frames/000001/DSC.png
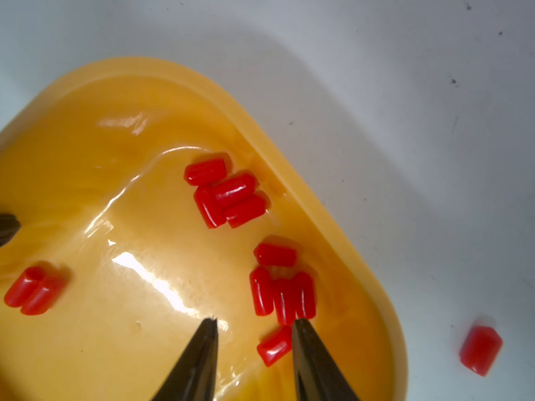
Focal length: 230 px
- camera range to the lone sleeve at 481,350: 5.6 inches
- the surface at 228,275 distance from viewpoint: 5.6 inches
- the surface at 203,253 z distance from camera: 5.5 inches
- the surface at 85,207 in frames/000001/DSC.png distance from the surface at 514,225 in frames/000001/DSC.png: 9.9 inches
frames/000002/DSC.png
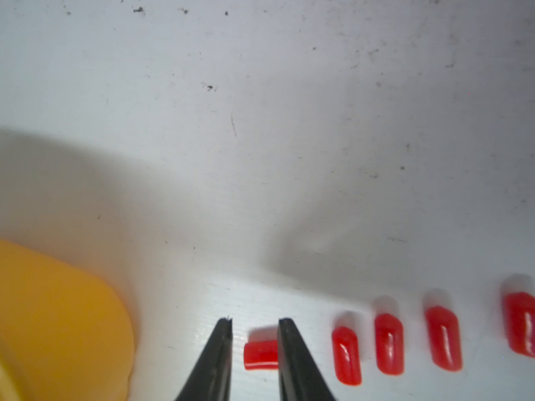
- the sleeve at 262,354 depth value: 4.8 inches
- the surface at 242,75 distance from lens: 4.6 inches
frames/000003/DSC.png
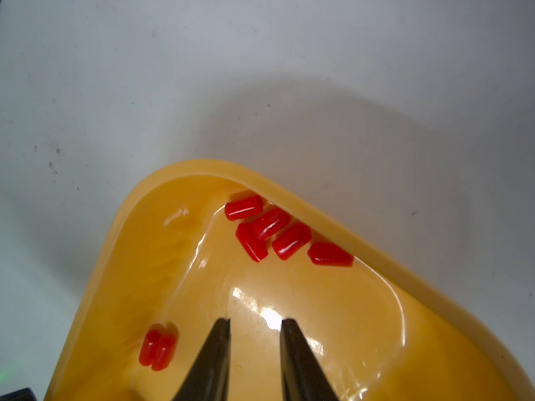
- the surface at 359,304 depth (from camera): 5.3 inches
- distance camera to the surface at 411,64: 4.8 inches
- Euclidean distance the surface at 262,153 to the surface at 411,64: 3.3 inches
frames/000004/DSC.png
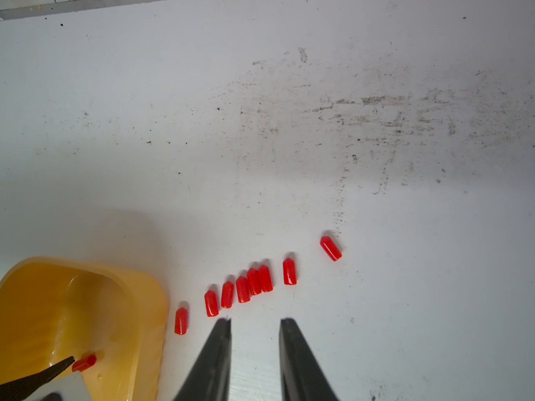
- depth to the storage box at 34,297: 9.3 inches
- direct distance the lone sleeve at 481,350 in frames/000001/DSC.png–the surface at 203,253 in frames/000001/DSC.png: 6.5 inches
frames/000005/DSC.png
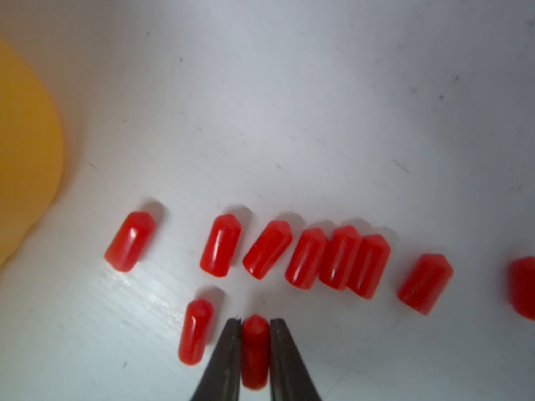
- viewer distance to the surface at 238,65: 3.8 inches
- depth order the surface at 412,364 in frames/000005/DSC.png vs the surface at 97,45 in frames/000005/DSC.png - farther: The surface at 412,364 in frames/000005/DSC.png
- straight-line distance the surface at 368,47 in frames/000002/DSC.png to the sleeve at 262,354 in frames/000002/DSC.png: 5.9 inches
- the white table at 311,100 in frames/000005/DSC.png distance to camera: 4.0 inches
